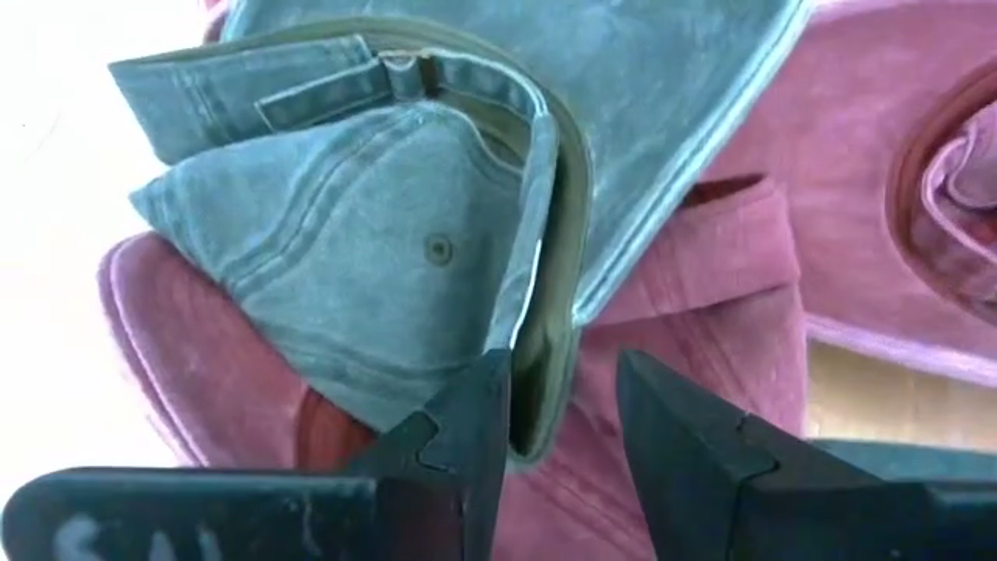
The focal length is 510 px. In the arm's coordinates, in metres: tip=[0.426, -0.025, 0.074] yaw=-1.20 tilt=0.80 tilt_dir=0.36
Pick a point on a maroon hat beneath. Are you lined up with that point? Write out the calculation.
Maroon hat beneath: at (686, 267)
Where the gripper would land, going straight down: (546, 382)
Gap right in the picture ≈ 0.043 m
Gap up in the picture ≈ 0.038 m
Picture right, in the arm's axes = (cos(yaw), sin(yaw)) = (cos(-1.20), sin(-1.20)) = (0.362, -0.932)
Picture up, in the arm's axes = (-sin(yaw), cos(yaw)) = (0.932, 0.362)
Move = gap right * picture right + gap up * picture up = 0.043 * (0.362, -0.932) + 0.038 * (0.932, 0.362) = (0.051, -0.026) m
New position = tip + move = (0.426, -0.025) + (0.051, -0.026) = (0.477, -0.051) m
Distance to move = sqrt(0.051^2 + (-0.026)^2) = 0.057 m
Lined up (within 0.02 m)? 0.057 >= 0.02, so no
